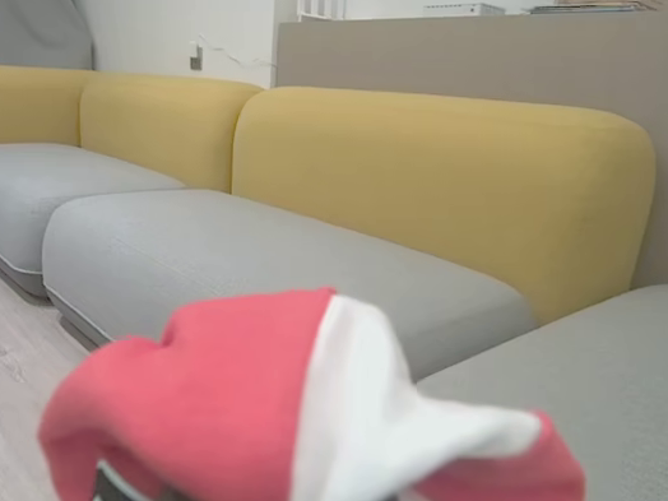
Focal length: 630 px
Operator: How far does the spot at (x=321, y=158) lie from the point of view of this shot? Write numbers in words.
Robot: one hundred sixty-nine centimetres
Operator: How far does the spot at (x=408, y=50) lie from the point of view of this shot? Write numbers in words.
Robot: one hundred seventy-nine centimetres
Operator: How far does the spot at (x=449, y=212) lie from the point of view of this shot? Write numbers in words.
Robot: one hundred forty centimetres
